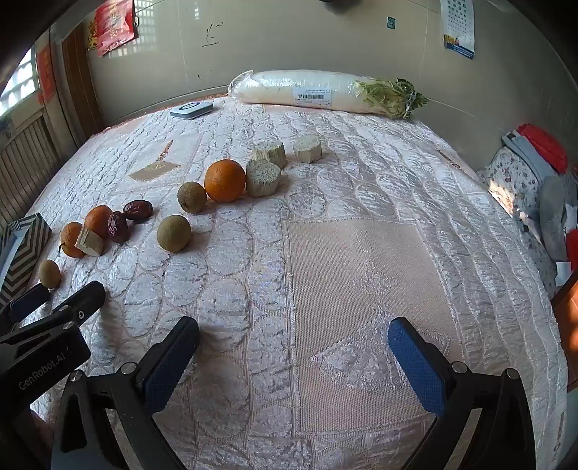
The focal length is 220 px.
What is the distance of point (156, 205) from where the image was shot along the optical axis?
17.2 cm

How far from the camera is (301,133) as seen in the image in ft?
0.809

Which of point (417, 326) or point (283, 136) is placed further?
point (283, 136)

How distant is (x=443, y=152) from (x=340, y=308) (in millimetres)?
291

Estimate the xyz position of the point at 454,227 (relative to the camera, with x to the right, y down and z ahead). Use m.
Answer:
(0.141, -0.025, 0.153)

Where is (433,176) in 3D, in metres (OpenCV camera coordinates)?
(0.155, -0.087, 0.193)

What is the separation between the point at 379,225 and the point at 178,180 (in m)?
0.190

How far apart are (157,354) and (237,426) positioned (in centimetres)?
5.1

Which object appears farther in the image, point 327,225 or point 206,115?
point 206,115

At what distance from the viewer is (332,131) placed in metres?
0.252

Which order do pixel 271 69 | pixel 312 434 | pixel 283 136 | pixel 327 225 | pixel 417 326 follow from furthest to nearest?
pixel 271 69 > pixel 283 136 > pixel 327 225 > pixel 417 326 > pixel 312 434

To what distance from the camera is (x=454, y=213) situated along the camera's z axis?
163 mm

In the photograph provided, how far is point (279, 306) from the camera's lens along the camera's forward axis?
0.390ft

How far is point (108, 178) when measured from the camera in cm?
21.5

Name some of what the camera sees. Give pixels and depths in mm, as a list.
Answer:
- wrapped white radish [310,90]: 274 mm

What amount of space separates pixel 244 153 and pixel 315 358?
20.8 cm

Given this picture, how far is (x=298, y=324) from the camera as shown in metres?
0.112

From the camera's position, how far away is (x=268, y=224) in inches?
6.09
